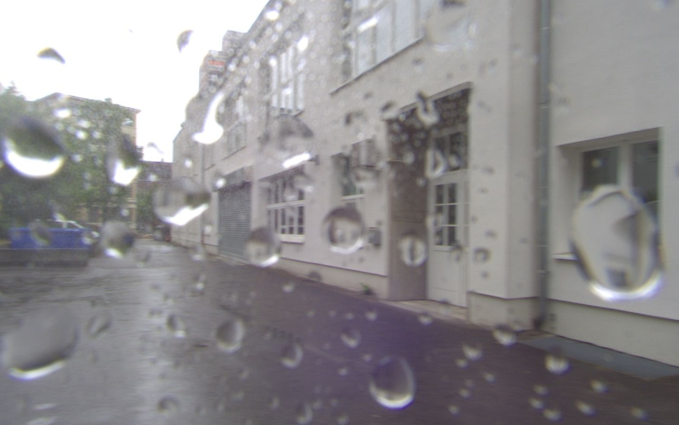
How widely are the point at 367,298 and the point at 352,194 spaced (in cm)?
325

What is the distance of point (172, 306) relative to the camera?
29.3ft

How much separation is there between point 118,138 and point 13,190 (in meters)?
31.1

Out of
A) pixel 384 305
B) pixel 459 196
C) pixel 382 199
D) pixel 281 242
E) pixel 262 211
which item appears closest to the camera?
pixel 384 305

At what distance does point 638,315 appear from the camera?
580 centimetres

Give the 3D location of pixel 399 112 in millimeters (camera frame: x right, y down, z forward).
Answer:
(1103, -1793, 9105)

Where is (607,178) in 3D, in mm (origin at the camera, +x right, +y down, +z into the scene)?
(5749, -708, 10830)

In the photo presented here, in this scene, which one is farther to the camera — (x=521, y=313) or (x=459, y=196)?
(x=459, y=196)

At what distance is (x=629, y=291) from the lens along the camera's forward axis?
5.87 m

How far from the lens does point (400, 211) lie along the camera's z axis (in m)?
9.58

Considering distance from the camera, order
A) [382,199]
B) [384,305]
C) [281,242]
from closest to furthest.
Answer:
[384,305] < [382,199] < [281,242]

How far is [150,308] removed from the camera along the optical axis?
8555 millimetres

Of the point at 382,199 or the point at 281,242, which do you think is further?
the point at 281,242

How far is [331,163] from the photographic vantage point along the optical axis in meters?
12.1

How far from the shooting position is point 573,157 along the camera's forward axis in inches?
272

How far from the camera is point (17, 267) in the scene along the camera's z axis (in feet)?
46.8

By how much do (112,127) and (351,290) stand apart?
160 ft

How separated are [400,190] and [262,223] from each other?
30.8 ft

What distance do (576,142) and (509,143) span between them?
807 millimetres

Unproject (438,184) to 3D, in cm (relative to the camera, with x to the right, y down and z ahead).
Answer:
(191, -53, 955)

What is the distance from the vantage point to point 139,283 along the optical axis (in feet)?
39.1

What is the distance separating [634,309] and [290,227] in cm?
1120
